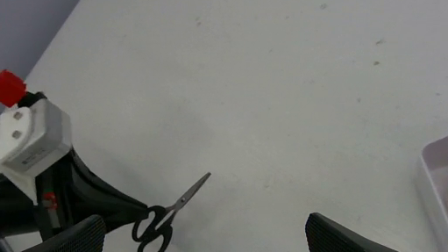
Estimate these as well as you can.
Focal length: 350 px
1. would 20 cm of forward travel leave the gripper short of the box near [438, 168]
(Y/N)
N
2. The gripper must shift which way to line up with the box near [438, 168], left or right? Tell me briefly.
Right, that's it.
